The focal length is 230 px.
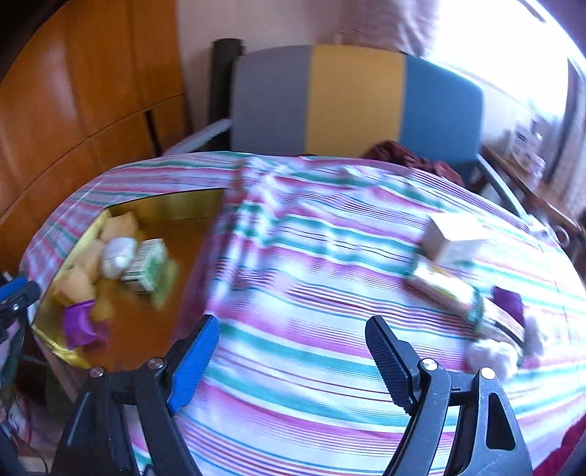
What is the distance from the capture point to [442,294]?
0.218 m

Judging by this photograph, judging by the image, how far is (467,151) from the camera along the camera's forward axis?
2.109 feet

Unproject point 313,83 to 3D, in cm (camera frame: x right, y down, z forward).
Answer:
(8.7, -69.7, 71.0)

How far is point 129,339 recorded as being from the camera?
0.656ft

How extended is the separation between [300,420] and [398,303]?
16.2cm

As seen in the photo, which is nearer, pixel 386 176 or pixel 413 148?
pixel 386 176

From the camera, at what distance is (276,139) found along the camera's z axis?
2.962 ft

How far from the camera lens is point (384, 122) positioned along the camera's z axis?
719mm

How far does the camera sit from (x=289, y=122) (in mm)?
839

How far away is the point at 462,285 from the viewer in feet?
0.724

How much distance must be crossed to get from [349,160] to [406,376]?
504mm

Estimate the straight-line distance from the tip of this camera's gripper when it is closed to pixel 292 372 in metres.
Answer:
0.087

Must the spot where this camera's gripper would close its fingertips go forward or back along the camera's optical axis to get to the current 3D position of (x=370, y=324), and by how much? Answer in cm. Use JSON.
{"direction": "back", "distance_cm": 1.9}

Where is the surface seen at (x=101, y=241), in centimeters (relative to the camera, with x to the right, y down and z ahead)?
(-31.4, -2.4, 27.4)

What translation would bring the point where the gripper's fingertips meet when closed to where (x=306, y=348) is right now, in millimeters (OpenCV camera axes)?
(12, 50, 70)

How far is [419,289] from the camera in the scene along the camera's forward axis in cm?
23.5

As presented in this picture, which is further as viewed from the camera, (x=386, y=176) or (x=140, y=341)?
(x=386, y=176)

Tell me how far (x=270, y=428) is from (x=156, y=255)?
24.1 cm

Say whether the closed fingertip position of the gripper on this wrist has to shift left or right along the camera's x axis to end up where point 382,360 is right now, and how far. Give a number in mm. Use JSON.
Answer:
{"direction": "right", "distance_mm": 41}

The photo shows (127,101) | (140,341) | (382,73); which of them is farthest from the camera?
(127,101)

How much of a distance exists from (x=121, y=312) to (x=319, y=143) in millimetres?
900

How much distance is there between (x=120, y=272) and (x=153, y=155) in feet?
3.763

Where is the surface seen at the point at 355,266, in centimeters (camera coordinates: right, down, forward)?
(7.7, 1.3, 26.6)

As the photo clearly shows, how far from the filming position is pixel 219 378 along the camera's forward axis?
17.5 centimetres

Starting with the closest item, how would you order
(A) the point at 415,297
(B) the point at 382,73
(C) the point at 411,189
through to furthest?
(A) the point at 415,297
(C) the point at 411,189
(B) the point at 382,73

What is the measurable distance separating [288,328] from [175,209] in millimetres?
262

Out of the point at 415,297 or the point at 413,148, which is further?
the point at 413,148
